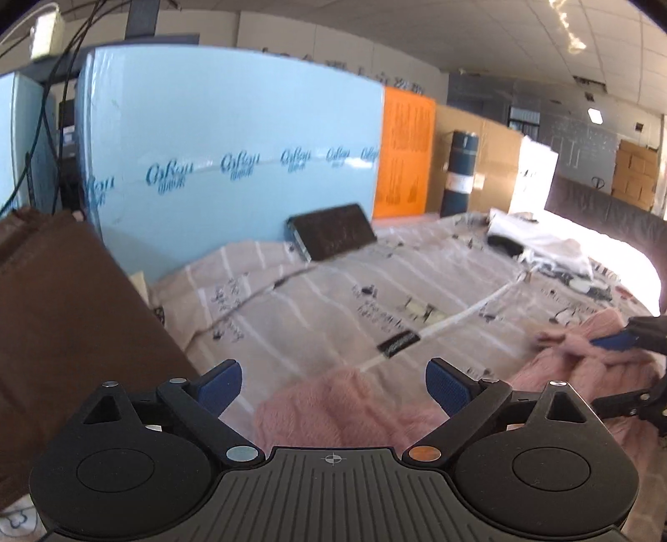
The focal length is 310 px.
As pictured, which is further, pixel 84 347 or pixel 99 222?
pixel 99 222

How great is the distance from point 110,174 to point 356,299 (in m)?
0.272

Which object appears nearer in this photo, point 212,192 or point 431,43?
point 212,192

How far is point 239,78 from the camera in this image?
0.268 m

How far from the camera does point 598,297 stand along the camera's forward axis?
377mm

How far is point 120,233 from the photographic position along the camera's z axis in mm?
240

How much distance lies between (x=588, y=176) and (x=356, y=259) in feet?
22.117

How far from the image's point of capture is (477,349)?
26.1cm

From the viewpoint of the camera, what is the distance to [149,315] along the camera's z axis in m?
0.181

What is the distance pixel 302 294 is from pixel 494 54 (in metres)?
5.222

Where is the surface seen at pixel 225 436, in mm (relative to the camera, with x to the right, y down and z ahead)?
(-27, 36, 66)

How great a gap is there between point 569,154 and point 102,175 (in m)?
7.083

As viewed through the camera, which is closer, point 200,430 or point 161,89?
point 200,430

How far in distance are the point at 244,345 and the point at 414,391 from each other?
0.137 meters

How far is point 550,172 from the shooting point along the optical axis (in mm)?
864

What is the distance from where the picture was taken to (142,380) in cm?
14.2

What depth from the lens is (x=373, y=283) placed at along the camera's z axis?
1.151 ft

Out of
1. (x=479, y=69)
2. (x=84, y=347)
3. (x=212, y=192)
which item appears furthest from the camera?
(x=479, y=69)

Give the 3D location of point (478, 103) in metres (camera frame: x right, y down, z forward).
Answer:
(2.997, -3.823, 5.160)

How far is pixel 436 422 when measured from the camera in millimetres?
182

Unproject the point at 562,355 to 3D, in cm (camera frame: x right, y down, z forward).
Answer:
(21.3, 6.4, 22.8)

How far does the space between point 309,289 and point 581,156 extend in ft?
22.533

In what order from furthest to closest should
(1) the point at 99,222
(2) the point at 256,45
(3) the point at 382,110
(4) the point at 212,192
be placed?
(2) the point at 256,45 → (3) the point at 382,110 → (4) the point at 212,192 → (1) the point at 99,222
